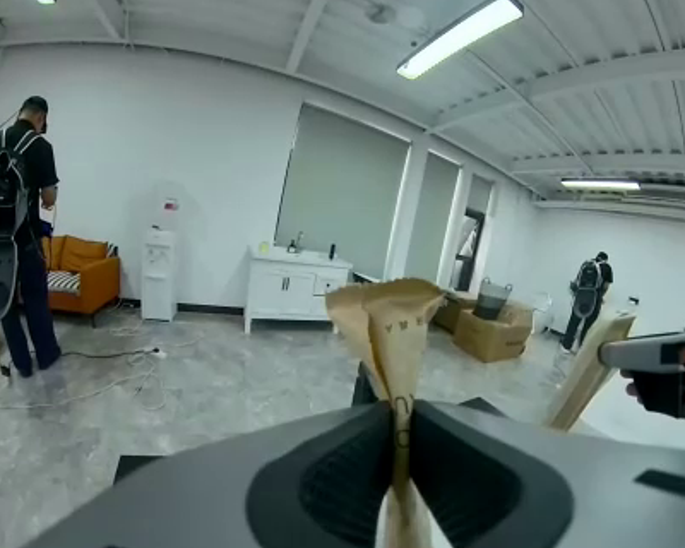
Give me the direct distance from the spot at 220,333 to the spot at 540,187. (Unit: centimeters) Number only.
542.6
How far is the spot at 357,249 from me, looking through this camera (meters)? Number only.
3.315
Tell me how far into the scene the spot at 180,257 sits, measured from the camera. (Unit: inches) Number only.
101.9
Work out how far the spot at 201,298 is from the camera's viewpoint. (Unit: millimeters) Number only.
2737
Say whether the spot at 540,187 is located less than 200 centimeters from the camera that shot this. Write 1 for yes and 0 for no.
0
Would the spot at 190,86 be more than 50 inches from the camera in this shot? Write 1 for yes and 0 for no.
1
